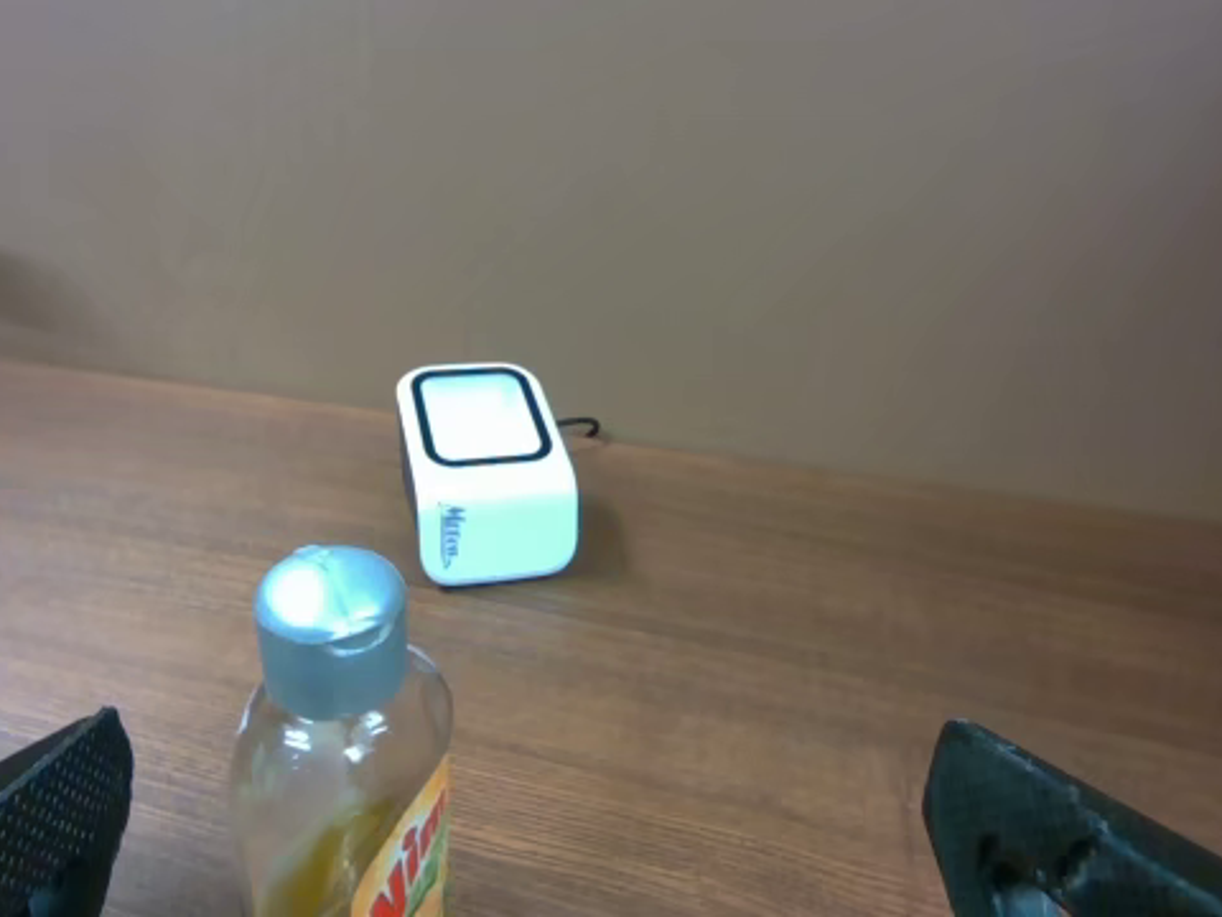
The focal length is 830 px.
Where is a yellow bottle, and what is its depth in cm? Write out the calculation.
Position in the image: (342, 818)
Opposite edges: (240, 732), (449, 732)
Size in pixels = 449 - 240 = 209 px
True size ~ 4.7 cm
Distance = focal length * true size / size in pixels = 830 * 4.7 / 209 = 18.7 cm
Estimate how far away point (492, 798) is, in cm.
32.7
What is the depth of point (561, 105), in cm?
55.1
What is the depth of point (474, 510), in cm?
43.9
